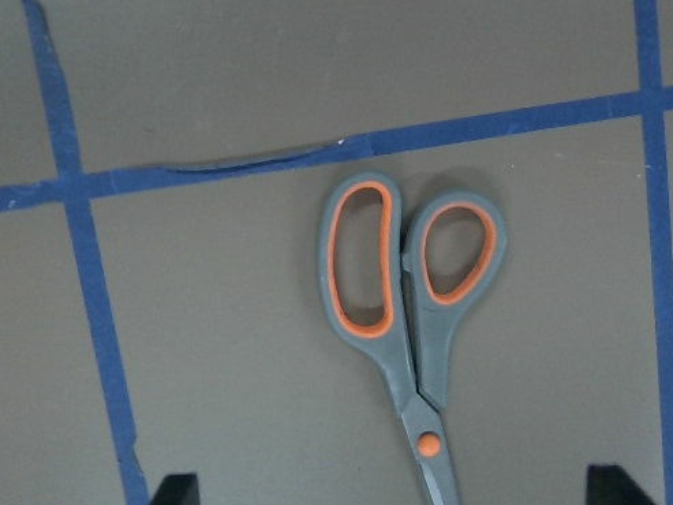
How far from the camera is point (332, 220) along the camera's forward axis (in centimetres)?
25.6

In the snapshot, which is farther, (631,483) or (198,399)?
(198,399)

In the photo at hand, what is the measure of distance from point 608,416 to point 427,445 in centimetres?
8.5

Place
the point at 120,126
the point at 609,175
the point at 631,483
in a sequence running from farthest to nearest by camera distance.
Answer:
the point at 609,175, the point at 120,126, the point at 631,483

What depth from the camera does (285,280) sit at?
263 mm

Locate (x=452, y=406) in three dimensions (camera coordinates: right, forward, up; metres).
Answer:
(0.051, 0.278, -0.067)

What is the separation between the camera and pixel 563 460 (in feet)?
0.94

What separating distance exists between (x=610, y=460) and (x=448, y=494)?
7.8cm

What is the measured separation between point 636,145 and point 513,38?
0.229 feet

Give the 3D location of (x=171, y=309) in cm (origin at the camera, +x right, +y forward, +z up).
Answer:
(-6.8, 26.0, -2.3)

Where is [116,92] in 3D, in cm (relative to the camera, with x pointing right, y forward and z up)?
(-8.5, 24.6, 6.2)

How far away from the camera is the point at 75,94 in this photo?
0.802 feet

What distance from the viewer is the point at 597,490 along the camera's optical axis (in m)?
0.14

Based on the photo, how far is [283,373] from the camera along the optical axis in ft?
0.88

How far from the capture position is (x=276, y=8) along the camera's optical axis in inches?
9.69

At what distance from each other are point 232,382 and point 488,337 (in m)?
0.11

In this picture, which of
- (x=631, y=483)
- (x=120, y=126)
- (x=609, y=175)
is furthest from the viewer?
(x=609, y=175)

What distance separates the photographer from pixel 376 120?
25.6 cm

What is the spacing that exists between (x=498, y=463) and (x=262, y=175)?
16.5cm

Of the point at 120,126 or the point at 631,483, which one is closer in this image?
the point at 631,483

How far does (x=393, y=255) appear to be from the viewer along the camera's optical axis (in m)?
0.26

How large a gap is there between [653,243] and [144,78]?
0.22m

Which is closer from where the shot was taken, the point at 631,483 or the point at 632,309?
the point at 631,483
